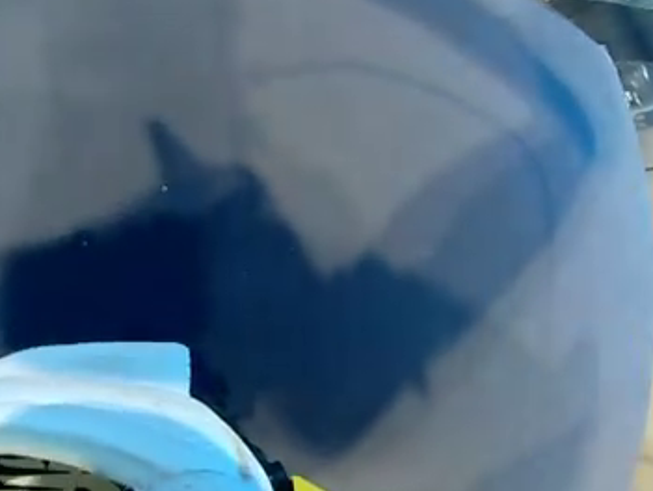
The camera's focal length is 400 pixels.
distance from camera to the point at (x=64, y=97) (mm) = 180
the point at (x=90, y=62) distance from viewpoint (mm) = 187
measured depth of the point at (x=544, y=238) (mm) = 311
